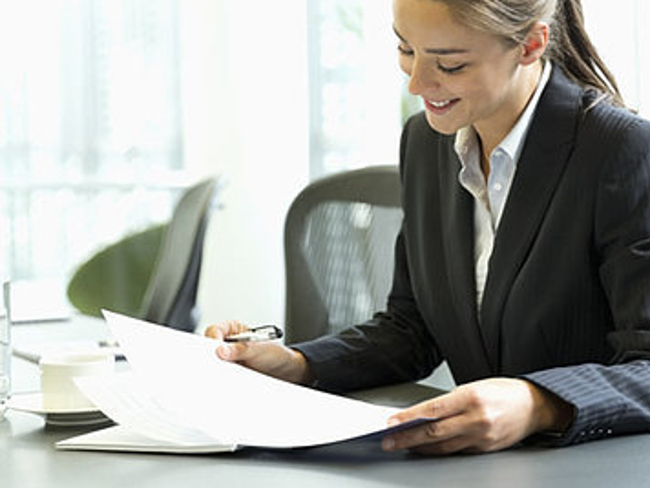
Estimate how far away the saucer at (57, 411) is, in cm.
162.5
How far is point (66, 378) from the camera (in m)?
1.639
